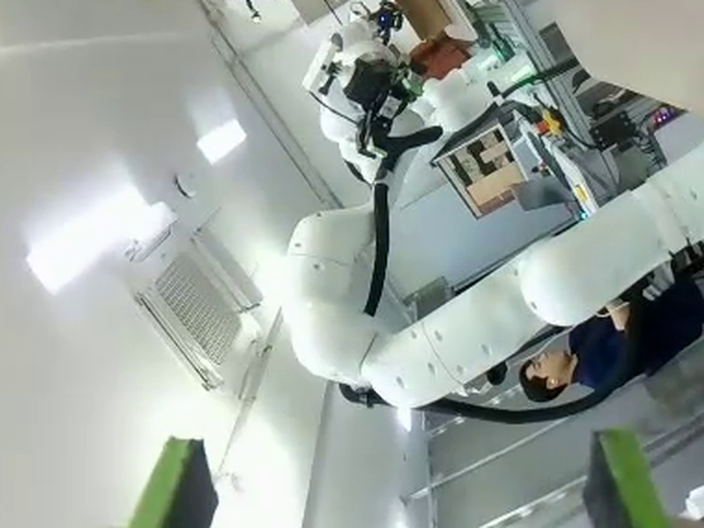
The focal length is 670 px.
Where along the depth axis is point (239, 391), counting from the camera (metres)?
About 2.98 m
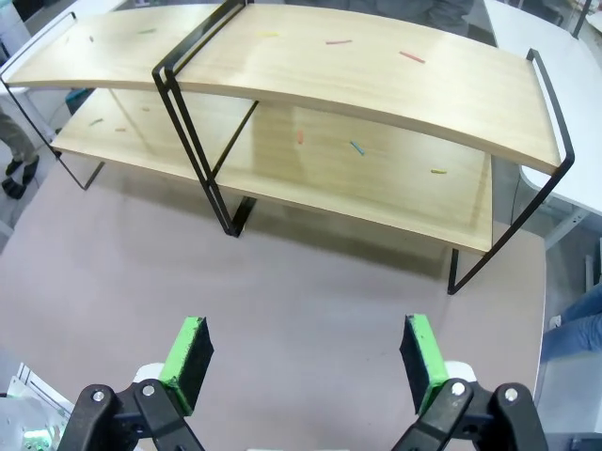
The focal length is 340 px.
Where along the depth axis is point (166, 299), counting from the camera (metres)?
About 0.56 m
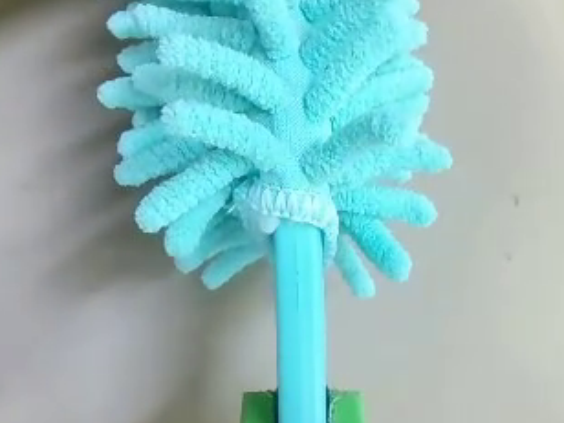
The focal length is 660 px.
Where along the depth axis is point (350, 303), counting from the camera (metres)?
About 0.23 m
